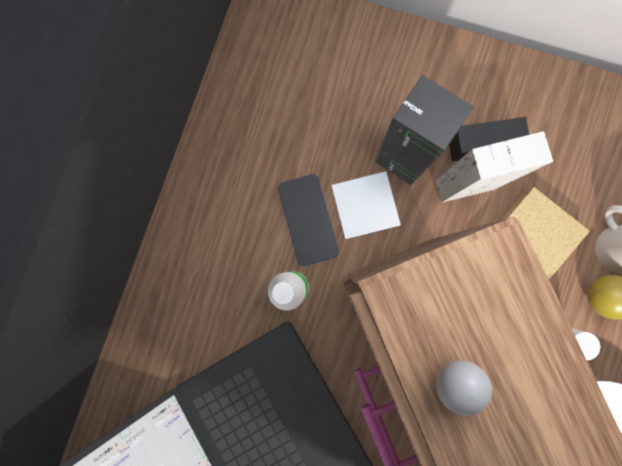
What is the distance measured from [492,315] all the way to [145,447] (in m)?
0.51

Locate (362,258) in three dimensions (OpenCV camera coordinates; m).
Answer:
(0.085, 0.043, 0.672)

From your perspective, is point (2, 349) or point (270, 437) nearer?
point (2, 349)

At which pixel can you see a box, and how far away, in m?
(486, 135), 0.625 m

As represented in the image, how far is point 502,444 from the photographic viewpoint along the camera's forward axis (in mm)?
346

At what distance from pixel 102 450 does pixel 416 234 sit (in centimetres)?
55.1

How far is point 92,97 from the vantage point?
46.8 cm

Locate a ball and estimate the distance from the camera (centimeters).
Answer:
(464, 387), 31.2 centimeters

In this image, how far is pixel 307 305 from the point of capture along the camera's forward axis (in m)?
0.67

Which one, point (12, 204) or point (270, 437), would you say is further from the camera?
point (12, 204)

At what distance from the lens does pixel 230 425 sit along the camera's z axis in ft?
2.13

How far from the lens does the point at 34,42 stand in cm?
169.8

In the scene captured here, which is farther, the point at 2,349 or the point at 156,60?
the point at 156,60

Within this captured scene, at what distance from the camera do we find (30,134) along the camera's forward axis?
166.5 cm

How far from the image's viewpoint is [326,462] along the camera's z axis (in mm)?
638

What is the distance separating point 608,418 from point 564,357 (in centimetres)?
6.1

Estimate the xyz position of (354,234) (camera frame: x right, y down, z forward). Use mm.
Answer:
(72, 2, 671)

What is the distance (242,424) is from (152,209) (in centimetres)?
38.9

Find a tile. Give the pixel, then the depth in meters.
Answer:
(365,205), 0.674 meters

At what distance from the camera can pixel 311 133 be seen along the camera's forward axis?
0.69 m
